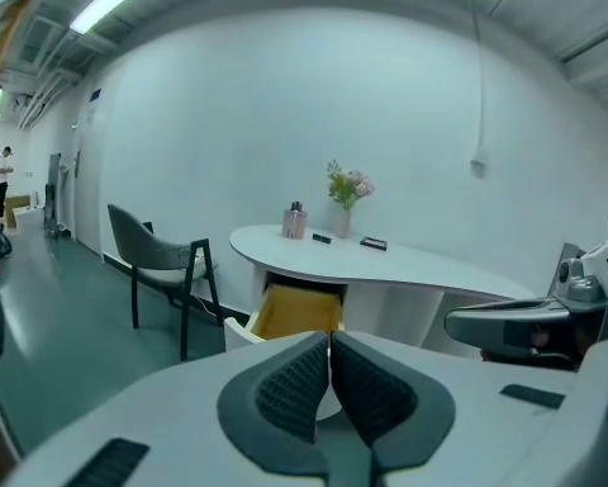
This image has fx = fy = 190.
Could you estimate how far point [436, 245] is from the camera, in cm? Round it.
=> 95
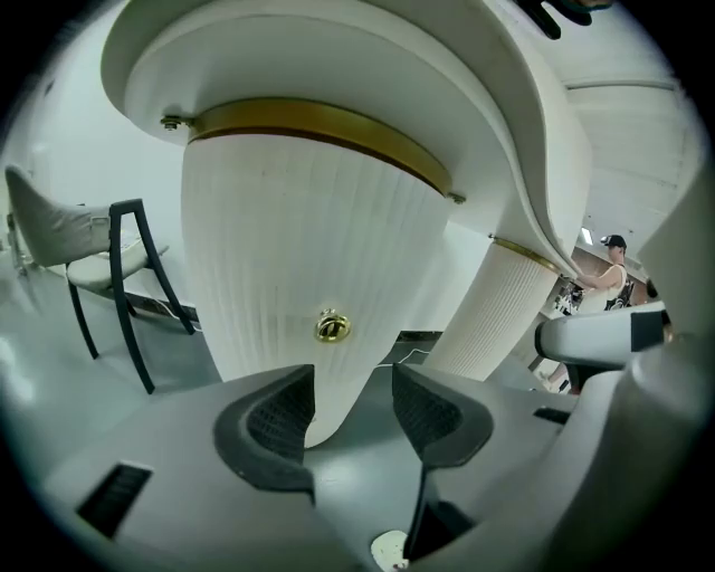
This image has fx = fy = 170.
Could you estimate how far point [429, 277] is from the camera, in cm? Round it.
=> 84
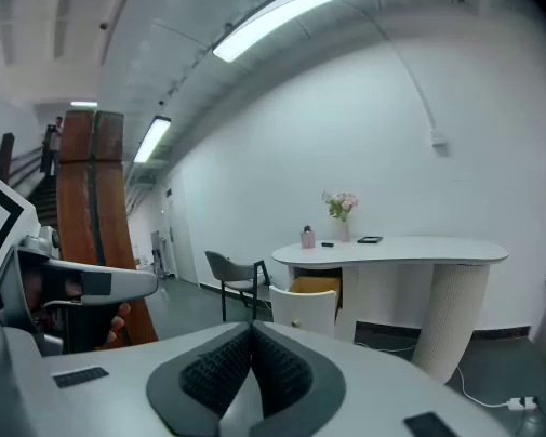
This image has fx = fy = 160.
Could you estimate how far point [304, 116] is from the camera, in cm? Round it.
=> 137
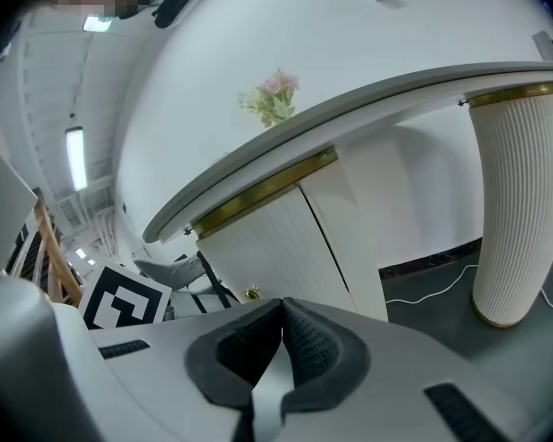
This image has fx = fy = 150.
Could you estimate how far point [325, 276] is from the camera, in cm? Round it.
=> 25
